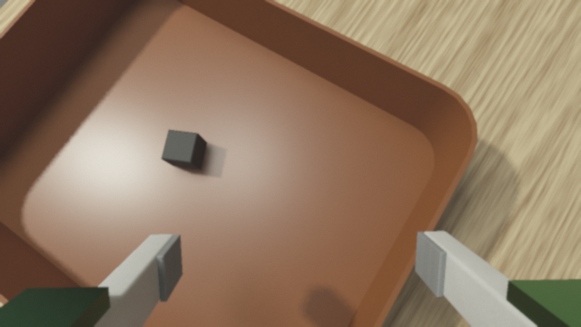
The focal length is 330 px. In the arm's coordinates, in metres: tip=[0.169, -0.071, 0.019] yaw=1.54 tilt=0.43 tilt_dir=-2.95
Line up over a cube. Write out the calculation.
Cube: at (184, 149)
Going straight down, the gripper lands at: (305, 251)
Gap right in the picture ≈ -0.075 m
Gap up in the picture ≈ 0.065 m
Picture right, in the arm's axes = (cos(yaw), sin(yaw)) = (cos(1.54), sin(1.54)) = (0.031, 1.000)
Picture up, in the arm's axes = (-sin(yaw), cos(yaw)) = (-1.000, 0.031)
Move = gap right × picture right + gap up × picture up = -0.075 × (0.031, 1.000) + 0.065 × (-1.000, 0.031) = (-0.067, -0.073) m
New position = tip + move = (0.169, -0.071) + (-0.067, -0.073) = (0.102, -0.144) m
Length of the move = √((-0.067)² + (-0.073)²) = 0.099 m
Lined up before the move (within 0.02 m)? 0.099 ≥ 0.02, so no
